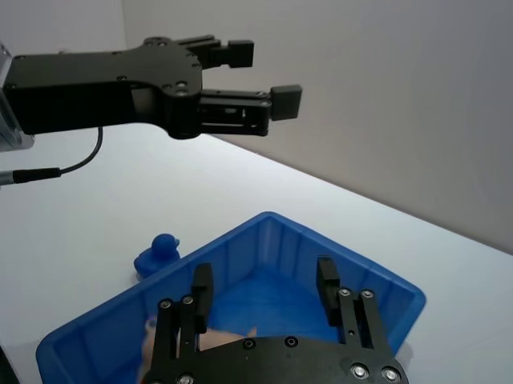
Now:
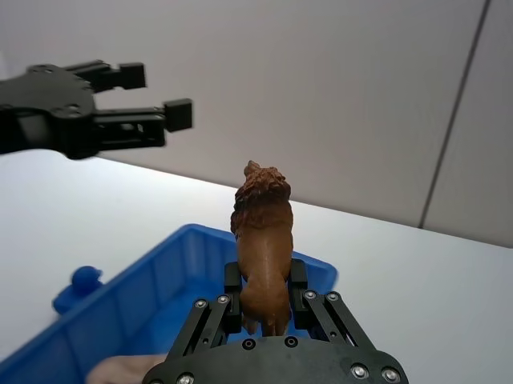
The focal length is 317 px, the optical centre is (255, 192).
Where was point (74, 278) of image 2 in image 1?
[155, 243]
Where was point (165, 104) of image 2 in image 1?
[272, 89]
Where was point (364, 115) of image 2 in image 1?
[489, 119]
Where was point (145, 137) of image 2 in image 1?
[247, 123]
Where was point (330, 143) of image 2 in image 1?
[438, 146]
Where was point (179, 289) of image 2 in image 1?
[248, 274]
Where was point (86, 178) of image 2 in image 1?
[178, 147]
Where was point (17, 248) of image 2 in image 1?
[114, 203]
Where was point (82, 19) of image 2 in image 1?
out of view
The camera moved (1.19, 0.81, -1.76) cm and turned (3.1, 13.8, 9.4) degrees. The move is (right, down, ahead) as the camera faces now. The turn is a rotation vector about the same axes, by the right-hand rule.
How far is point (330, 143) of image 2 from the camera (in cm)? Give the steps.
Same point in image 1: (438, 146)
Lens distortion: small
Corrected for the turn = (438, 146) rotated by (-3.1, -13.8, -9.4) degrees = (339, 147)
Parallax in x = 339 - 330 = 9 px, too small to triangulate
Estimated depth ~ 51.9 cm
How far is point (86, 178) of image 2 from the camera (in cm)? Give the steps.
Same point in image 1: (178, 147)
Lens distortion: small
Corrected for the turn = (178, 147) rotated by (-3.1, -13.8, -9.4) degrees = (86, 182)
Parallax in y = 182 - 178 = 4 px, too small to triangulate
Estimated depth ~ 64.3 cm
